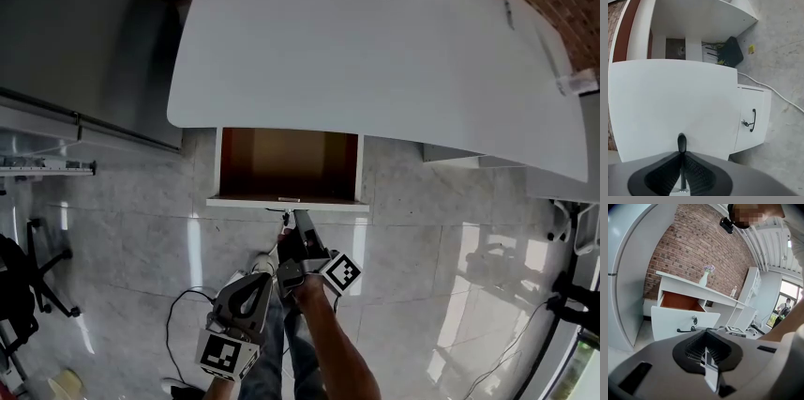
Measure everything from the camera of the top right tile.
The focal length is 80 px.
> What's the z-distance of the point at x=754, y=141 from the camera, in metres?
Its depth is about 0.437 m.
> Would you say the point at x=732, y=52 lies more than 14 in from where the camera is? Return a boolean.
True
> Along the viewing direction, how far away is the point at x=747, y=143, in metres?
I'd say 0.412 m.
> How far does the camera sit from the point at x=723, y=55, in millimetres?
About 874 mm from the camera.
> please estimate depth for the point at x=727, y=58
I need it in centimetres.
It's 82.7 cm away.
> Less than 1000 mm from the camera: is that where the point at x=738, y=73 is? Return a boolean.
True
